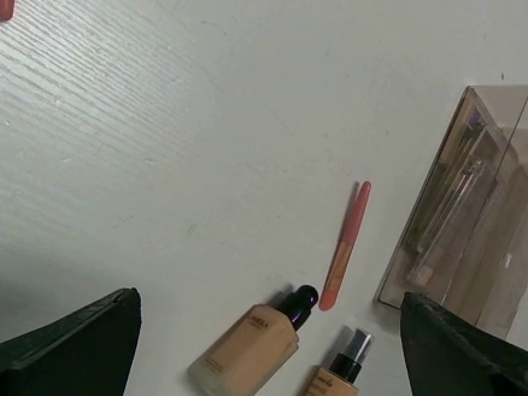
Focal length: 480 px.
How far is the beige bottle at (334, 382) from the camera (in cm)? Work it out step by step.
Physical size ≈ 3.6 cm
Endpoints: (316, 373), (356, 395)
Size in pixels = √((356 - 316)² + (395 - 373)²) = 46 px
Distance = focal length · physical size / size in pixels = 480 · 3.6 / 46 = 37.6 cm
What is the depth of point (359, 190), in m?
0.371
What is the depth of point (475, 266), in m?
0.463
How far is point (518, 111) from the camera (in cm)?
42.1
